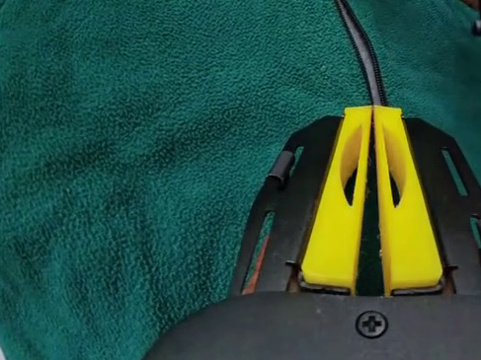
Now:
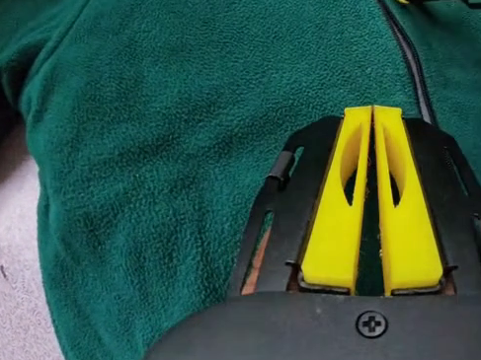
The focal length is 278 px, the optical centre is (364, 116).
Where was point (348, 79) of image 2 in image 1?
[300, 77]
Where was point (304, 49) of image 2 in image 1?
[253, 44]
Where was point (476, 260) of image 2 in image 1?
on the gripper
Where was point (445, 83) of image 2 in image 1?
[399, 83]
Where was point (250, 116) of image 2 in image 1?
[193, 119]
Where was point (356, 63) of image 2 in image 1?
[308, 60]
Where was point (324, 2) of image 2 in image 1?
out of view
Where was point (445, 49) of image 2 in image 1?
[399, 48]
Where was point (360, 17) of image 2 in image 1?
[314, 10]
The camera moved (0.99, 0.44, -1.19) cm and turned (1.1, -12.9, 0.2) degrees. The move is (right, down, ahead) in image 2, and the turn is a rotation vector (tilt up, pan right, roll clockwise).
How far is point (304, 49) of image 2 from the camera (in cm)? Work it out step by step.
Same point in image 1: (253, 44)
Lens distortion: too large to triangulate
Depth: about 18.1 cm
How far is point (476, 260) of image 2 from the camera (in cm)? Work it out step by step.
Same point in image 1: it moves with the camera, so can't triangulate
Depth: about 6.4 cm
